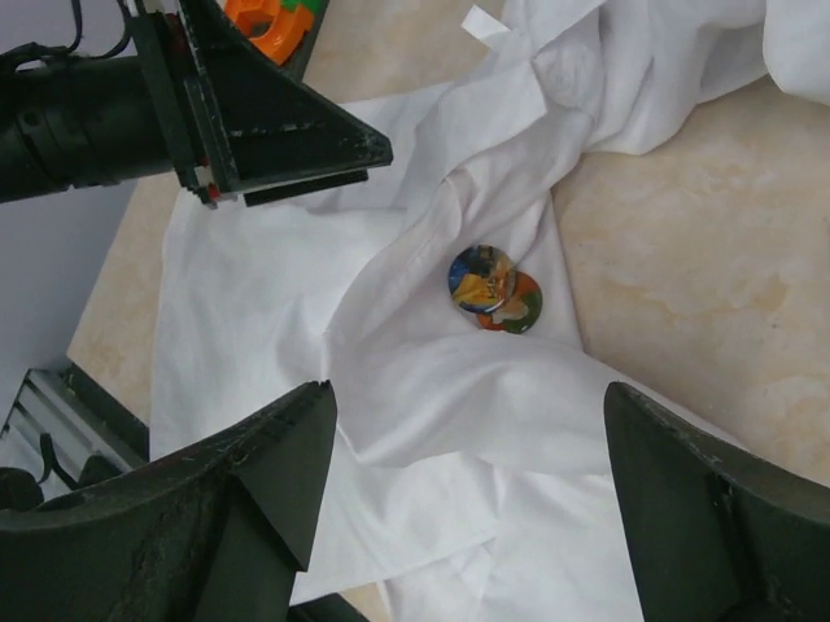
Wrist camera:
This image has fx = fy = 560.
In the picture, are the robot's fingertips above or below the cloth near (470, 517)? above
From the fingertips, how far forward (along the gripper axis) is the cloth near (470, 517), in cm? 4.7 centimetres
